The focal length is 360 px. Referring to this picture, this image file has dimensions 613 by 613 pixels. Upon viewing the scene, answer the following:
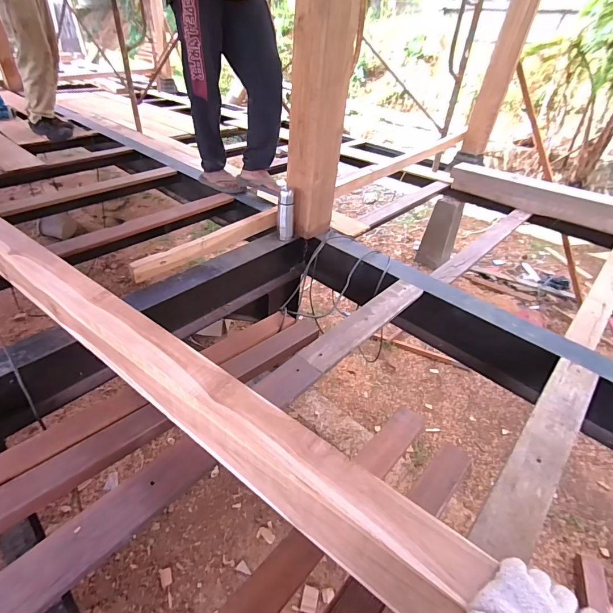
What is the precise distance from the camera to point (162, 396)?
2.413 feet

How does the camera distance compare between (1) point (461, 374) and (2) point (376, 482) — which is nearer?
(2) point (376, 482)

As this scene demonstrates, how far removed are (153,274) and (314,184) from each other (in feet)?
2.237

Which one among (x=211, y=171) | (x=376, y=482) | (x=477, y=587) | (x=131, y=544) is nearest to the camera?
(x=477, y=587)

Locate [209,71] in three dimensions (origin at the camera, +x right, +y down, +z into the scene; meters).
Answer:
(-0.427, -1.023, 1.534)

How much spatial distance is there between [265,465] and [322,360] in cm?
40.4

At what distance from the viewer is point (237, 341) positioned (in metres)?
1.044

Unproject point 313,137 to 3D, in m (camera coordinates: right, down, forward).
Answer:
(0.022, -0.610, 1.295)

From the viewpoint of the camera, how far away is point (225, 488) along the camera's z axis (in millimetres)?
1600

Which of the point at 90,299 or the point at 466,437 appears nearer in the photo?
the point at 90,299

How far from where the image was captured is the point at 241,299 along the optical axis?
148.9cm

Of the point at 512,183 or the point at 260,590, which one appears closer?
the point at 260,590

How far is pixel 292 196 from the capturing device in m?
1.399

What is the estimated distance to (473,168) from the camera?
253.8 centimetres

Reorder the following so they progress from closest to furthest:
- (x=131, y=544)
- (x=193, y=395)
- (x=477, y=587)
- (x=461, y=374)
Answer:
(x=477, y=587)
(x=193, y=395)
(x=131, y=544)
(x=461, y=374)

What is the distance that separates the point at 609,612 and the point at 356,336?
145.4 cm

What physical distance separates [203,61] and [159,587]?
2.084 metres

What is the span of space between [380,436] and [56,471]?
27.57 inches

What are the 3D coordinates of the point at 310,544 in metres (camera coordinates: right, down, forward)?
(0.006, 0.418, 0.637)

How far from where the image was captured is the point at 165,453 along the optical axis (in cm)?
71.3

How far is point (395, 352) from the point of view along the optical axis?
7.860 ft

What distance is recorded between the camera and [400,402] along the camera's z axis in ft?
6.853

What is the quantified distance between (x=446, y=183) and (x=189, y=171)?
1.735m
